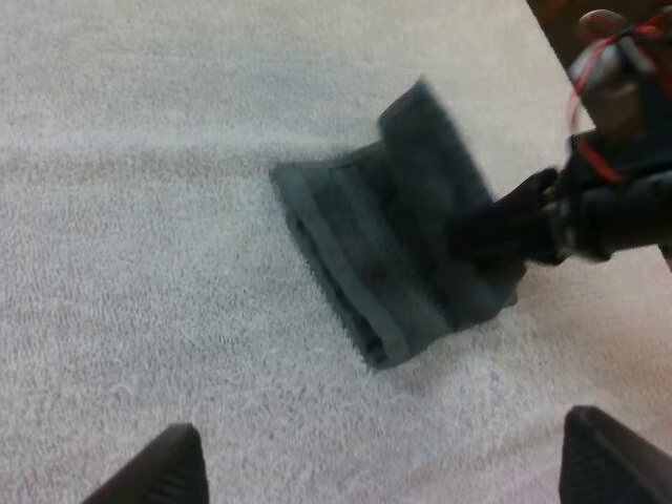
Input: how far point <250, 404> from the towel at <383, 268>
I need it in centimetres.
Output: I'd say 13.3 centimetres.
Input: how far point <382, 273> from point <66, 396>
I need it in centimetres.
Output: I'd say 20.7 centimetres.
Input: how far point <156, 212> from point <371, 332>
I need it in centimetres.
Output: I'd say 15.1 centimetres.
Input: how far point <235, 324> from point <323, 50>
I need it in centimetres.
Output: I'd say 25.3 centimetres.
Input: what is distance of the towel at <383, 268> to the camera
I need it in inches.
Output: 17.0 inches.
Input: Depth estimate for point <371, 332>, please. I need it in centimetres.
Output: Estimated at 41.0 centimetres.
